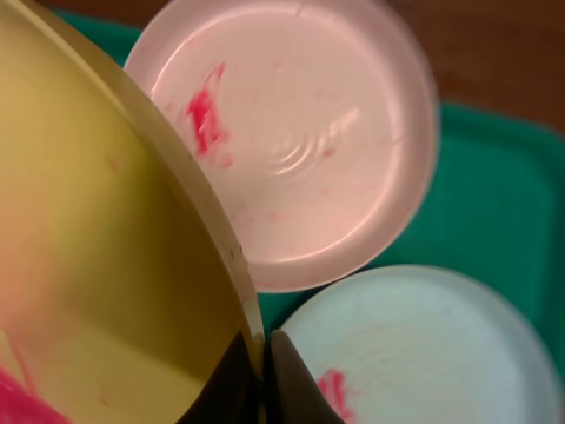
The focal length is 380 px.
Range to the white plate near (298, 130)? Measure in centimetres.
It's about 23.3 cm away.
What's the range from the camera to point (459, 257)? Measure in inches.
Its depth is about 9.6 in.
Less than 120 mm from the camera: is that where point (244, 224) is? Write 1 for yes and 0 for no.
0
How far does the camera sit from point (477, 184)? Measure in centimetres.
Roughly 24.6 cm from the viewpoint.
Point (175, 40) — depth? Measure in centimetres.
I'd say 21.6 cm.
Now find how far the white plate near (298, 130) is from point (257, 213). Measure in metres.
Best guess: 0.057 m.
